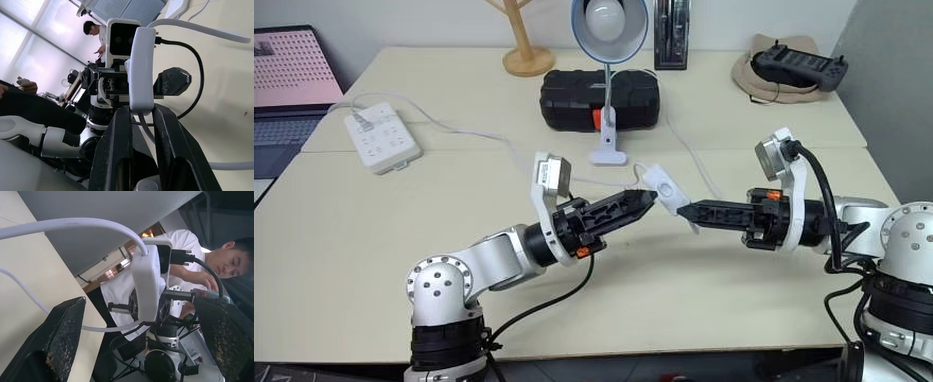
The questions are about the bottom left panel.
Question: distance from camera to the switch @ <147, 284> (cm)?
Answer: 8.7 cm

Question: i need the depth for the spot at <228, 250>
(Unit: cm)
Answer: 77.0 cm

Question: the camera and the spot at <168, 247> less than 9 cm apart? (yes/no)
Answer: no

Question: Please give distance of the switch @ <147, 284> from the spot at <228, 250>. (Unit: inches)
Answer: 34.0 in

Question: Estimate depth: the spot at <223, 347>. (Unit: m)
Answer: 0.071 m

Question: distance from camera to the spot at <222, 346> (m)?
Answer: 0.071 m

